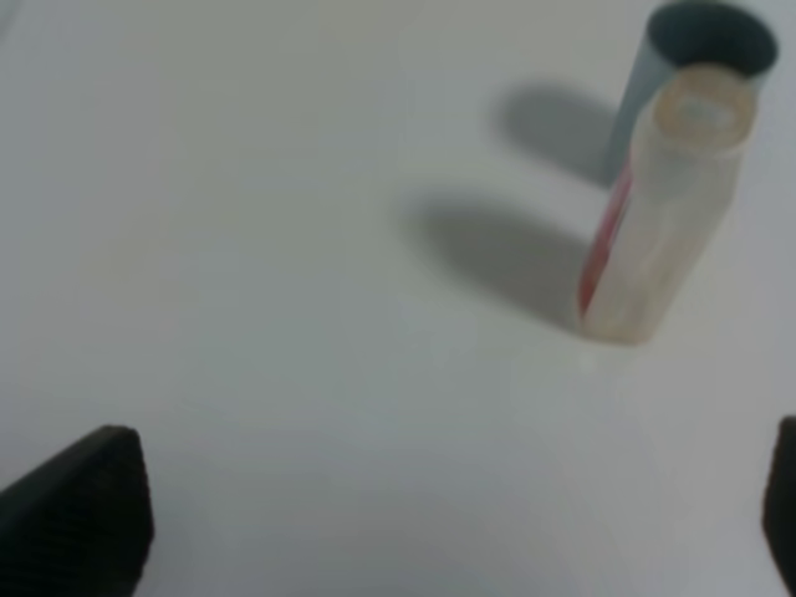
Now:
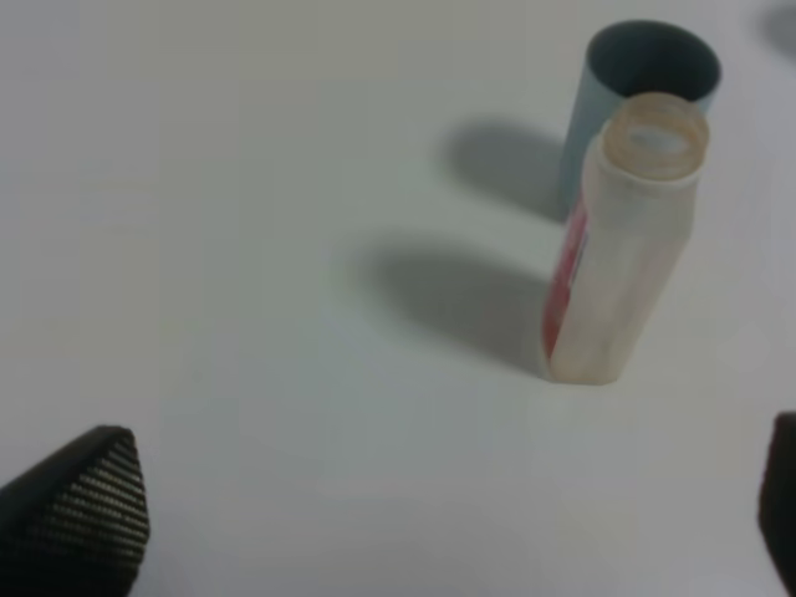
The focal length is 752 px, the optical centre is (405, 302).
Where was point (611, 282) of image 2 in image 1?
[650, 246]
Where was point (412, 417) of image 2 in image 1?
[450, 360]
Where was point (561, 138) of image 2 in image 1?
[615, 105]
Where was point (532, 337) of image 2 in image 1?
[570, 295]
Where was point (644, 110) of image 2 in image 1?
[697, 82]
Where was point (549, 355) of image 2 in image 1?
[583, 312]
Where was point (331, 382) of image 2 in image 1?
[377, 322]
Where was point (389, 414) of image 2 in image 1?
[429, 356]
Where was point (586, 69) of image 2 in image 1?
[645, 39]
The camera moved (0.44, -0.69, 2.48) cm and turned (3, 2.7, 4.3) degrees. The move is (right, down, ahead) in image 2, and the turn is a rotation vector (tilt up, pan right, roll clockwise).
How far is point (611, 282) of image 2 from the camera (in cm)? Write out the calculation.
Same point in image 1: (650, 246)
Lens distortion: small
With the camera's turn undone = (650, 246) rotated by (-3, -2.7, -4.3) degrees = (607, 269)
Disparity in y = 269 - 282 = -13 px
Pixels from centre = 269 - 302 = -33 px
Depth = (focal length * move down - pixels from centre * move ahead) / disparity = (752 * (-0.69) - (-33) * 2.48) / (-13) = (-518.88 - (-81.84)) / (-13) = -437.04 / (-13) = 33.6 cm
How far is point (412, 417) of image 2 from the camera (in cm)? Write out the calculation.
Same point in image 1: (450, 360)
Lens distortion: small
With the camera's turn undone = (450, 360) rotated by (-3, -2.7, -4.3) degrees = (420, 397)
Disparity in y = 397 - 417 = -20 px
Pixels from centre = 397 - 302 = 95 px
Depth = (focal length * move down - pixels from centre * move ahead) / disparity = (752 * (-0.69) - 95 * 2.48) / (-20) = (-518.88 - 235.6) / (-20) = -754.48 / (-20) = 37.7 cm
